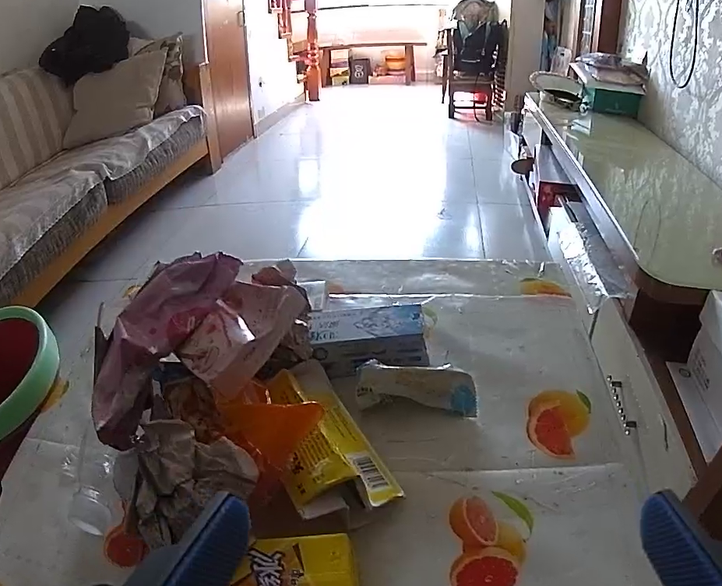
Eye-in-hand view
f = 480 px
Estimate the distance between the camera and pixel [710, 496]. [m] Just the number.

0.39

please estimate depth for pixel [457, 121]
[m] Just the number.

3.00

When you look at this photo, can you tell me which of the two, pixel [285, 311] or pixel [429, 212], is positioned farther away from the camera that took it?

pixel [429, 212]

Pixel [167, 124] is how far from the camera? [m] Just the number.

1.89

